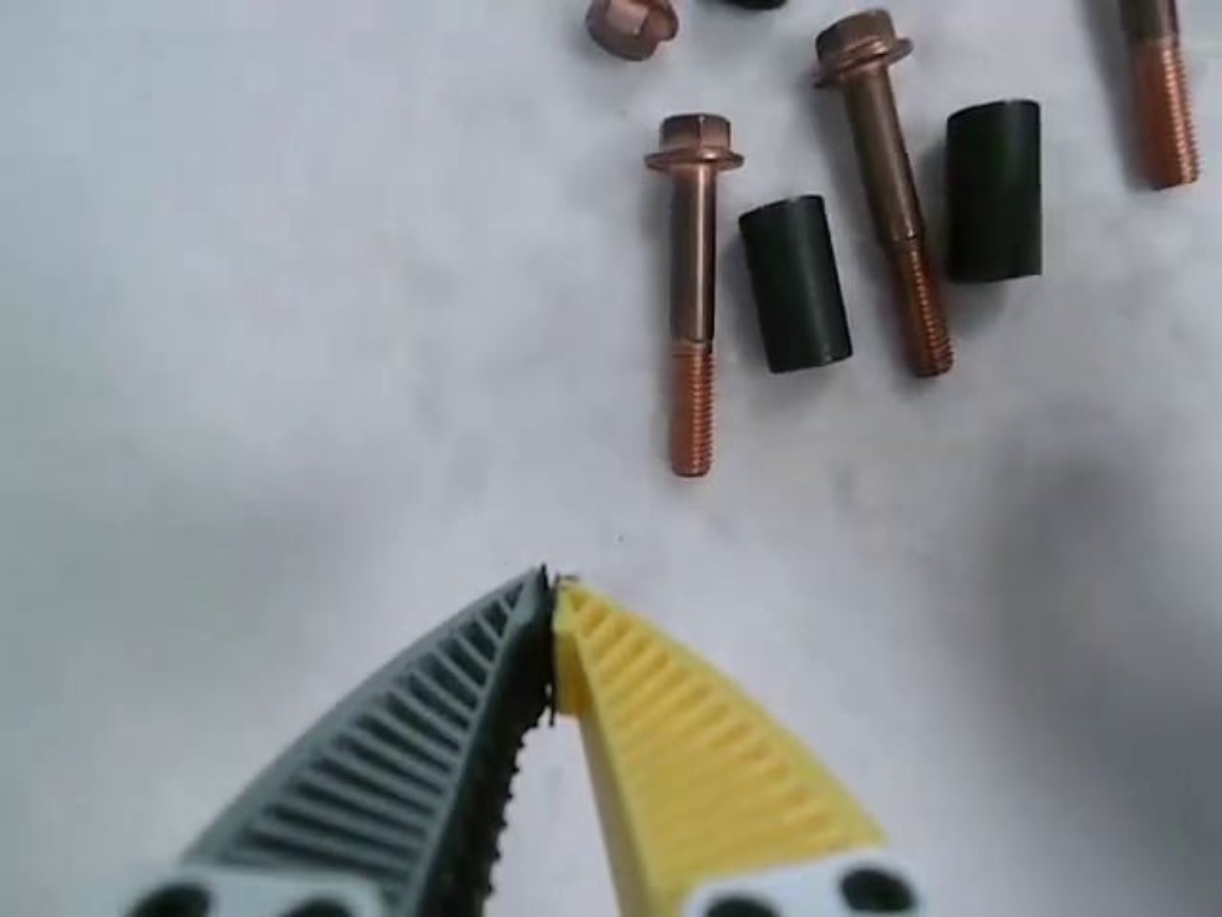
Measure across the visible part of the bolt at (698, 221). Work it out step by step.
Actual size ~ 6.4 cm
Edge pixels: (690, 115), (714, 414)
Apparent size = sqrt((714 - 690)**2 + (414 - 115)**2) = 300 px
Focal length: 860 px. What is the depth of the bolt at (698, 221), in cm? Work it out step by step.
Depth = focal length * actual size / apparent size = 860 * 6.4 / 300 = 18.3 cm
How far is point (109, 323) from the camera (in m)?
0.20
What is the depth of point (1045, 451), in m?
0.19
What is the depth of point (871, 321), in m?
0.19
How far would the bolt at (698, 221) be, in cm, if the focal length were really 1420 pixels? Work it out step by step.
Depth = focal length * actual size / apparent size = 1420 * 6.4 / 300 = 30.3 cm
